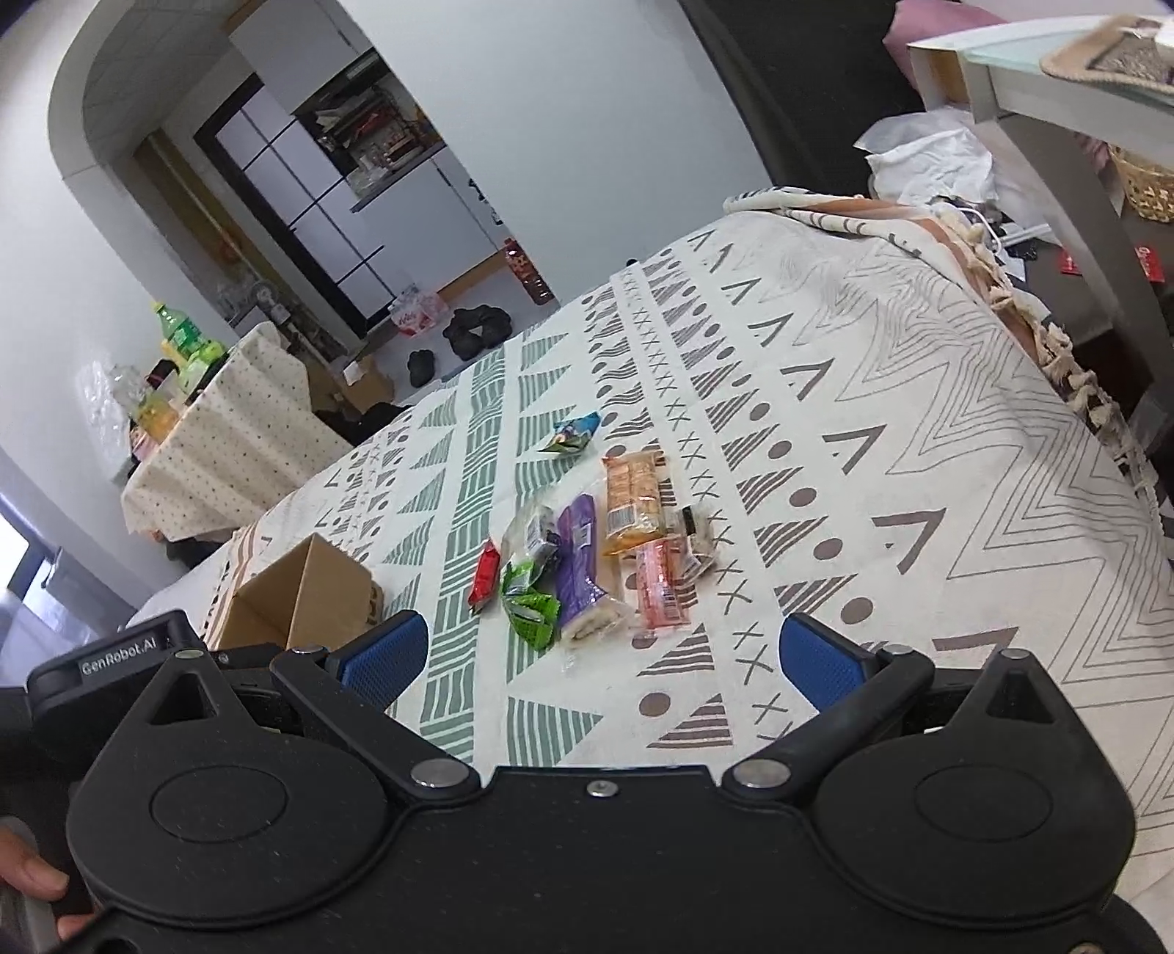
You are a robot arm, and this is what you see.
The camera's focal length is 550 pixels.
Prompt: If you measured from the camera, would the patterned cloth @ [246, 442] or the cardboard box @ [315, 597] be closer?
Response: cardboard box

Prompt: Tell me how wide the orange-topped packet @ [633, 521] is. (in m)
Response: 0.039

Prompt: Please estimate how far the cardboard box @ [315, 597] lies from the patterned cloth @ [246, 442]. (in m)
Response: 0.779

